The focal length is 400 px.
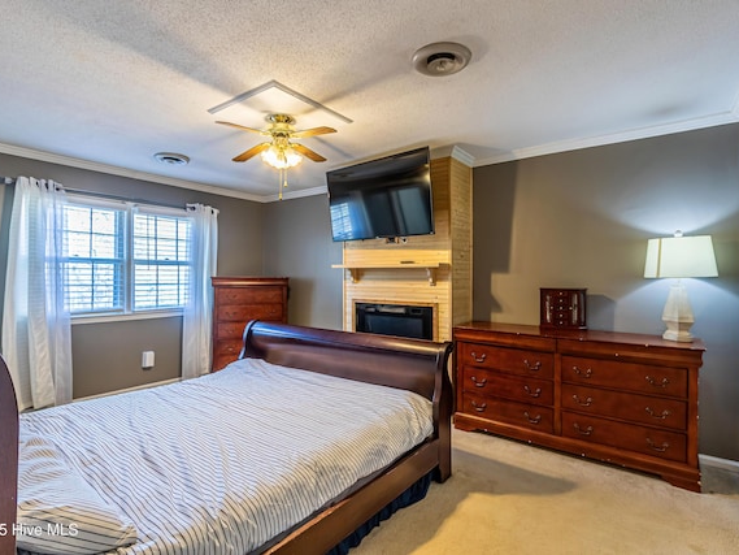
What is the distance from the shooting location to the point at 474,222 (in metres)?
3.96

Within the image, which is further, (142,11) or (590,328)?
(590,328)

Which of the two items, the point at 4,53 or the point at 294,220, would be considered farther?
the point at 294,220

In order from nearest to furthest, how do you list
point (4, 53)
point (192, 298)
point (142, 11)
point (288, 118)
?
point (142, 11)
point (4, 53)
point (288, 118)
point (192, 298)

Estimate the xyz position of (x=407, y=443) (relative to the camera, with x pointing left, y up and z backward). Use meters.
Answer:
(-0.21, -0.91, -2.18)

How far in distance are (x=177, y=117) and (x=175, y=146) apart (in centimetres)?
73

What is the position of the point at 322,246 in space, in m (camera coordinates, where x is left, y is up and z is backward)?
(0.60, 0.40, -5.20)

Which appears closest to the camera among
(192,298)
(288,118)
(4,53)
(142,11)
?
(142,11)

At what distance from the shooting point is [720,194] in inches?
110

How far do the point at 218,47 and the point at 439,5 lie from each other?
1.11 meters

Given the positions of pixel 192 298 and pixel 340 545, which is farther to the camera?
pixel 192 298

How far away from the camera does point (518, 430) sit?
10.3ft

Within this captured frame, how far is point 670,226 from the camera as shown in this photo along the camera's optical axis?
298cm

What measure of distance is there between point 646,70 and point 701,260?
1.28m

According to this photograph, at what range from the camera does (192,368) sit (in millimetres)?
4830

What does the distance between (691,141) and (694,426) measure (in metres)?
2.01

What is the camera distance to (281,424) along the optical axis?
6.70 ft

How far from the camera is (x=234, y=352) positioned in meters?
4.81

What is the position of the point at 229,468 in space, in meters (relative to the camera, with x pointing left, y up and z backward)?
(0.55, -0.75, -1.59)

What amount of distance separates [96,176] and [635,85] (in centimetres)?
482

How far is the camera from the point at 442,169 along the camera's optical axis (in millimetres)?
3685

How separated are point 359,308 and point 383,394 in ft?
6.70

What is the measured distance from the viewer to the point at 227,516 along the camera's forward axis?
4.40 feet
